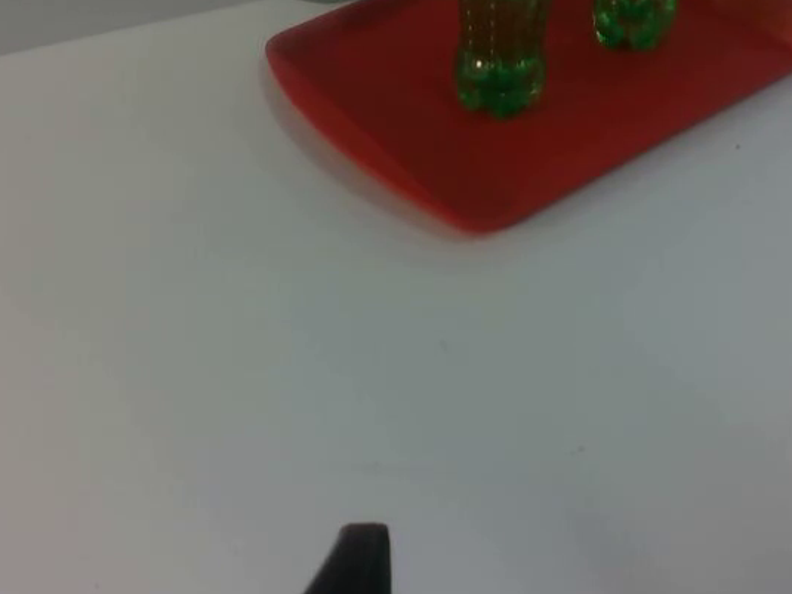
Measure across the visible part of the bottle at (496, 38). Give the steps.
Actual size ≈ 5.5 cm
Endpoints: (461, 38), (544, 40)
Size in pixels = √((544 - 461)² + (40 - 38)²) = 83 px
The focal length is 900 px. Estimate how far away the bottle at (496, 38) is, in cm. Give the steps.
Distance = focal length · actual size / size in pixels = 900 · 5.5 / 83 = 59.6 cm
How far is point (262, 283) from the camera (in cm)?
54.0
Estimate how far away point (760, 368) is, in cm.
49.8
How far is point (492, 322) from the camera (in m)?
0.520
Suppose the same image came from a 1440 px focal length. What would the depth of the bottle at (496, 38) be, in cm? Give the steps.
Distance = focal length · actual size / size in pixels = 1440 · 5.5 / 83 = 95.4 cm
